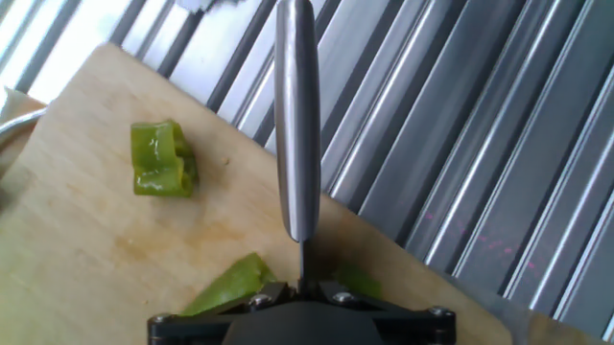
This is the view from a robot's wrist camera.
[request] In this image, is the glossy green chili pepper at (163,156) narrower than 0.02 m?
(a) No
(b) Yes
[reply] (a)
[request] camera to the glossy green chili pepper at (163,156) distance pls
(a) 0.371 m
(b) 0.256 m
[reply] (b)
